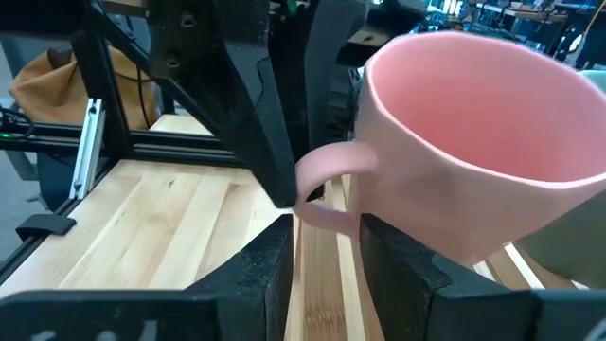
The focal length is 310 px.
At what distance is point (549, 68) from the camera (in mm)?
120

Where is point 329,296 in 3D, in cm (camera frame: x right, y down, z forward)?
(1.4, 6.2, 15.5)

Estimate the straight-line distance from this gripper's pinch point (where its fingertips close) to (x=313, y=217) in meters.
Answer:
0.015

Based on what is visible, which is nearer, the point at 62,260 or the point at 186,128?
the point at 62,260

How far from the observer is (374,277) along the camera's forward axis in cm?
9.0

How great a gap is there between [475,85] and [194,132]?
0.550m

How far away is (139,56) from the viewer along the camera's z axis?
0.428 metres

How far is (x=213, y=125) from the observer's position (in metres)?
0.131

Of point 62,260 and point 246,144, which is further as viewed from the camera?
point 62,260

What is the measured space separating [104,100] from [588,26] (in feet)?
14.791

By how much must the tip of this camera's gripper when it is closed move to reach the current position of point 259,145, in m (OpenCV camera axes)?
(-0.027, -0.029, 0.006)

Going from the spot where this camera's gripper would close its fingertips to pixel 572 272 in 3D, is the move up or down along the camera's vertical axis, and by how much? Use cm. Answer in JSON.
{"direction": "down", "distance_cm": 3.9}

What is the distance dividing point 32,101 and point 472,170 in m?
1.203

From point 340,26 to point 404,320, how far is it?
0.113m

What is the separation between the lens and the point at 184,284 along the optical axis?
343 mm

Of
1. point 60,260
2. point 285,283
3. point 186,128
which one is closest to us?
point 285,283

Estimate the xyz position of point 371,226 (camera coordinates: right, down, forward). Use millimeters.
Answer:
(21, 17, 94)

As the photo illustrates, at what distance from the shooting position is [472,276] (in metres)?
0.063

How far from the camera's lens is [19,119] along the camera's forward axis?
1.831 ft

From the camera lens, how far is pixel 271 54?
13.4 cm

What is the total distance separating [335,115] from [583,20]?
4278 millimetres

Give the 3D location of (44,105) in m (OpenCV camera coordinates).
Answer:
(-0.795, -0.205, 0.934)

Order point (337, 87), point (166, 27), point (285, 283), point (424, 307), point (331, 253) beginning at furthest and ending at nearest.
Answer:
point (337, 87) > point (331, 253) > point (166, 27) > point (285, 283) > point (424, 307)

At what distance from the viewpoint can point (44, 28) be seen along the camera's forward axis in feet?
0.352

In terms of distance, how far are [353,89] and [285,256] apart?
402 millimetres

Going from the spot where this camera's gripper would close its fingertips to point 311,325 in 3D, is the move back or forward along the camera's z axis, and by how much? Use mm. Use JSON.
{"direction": "forward", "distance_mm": 33}

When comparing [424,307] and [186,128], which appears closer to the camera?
[424,307]
